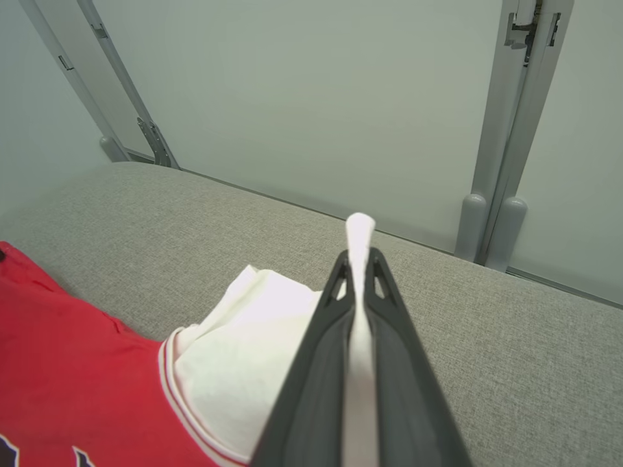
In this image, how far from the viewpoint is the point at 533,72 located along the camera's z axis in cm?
35.7

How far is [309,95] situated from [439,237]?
36.7cm

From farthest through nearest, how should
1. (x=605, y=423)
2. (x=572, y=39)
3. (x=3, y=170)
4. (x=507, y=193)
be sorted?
(x=3, y=170), (x=507, y=193), (x=572, y=39), (x=605, y=423)

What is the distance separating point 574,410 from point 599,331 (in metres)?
0.072

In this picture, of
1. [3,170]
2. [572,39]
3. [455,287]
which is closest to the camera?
[455,287]

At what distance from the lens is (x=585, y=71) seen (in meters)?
0.325

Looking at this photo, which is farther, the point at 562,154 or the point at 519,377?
the point at 562,154

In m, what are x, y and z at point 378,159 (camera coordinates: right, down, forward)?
(0.125, -0.136, 0.579)

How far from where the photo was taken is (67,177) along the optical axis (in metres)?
0.906

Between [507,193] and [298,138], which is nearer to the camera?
[507,193]

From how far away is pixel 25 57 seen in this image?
2.511 feet

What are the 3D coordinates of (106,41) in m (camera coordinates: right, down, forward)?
(-0.523, -0.493, 0.855)

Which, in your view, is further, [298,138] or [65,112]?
[65,112]

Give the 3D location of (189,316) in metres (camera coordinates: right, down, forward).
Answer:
(-0.095, 0.066, 0.267)

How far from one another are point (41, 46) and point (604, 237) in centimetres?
120.5

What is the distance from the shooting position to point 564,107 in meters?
0.360

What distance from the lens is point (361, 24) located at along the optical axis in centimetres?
44.6

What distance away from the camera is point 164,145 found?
3.468 ft

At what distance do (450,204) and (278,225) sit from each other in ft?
1.143

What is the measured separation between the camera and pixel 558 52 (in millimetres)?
330

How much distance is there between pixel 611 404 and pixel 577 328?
0.057 metres

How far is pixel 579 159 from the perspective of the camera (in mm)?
383

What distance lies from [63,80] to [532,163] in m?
1.051
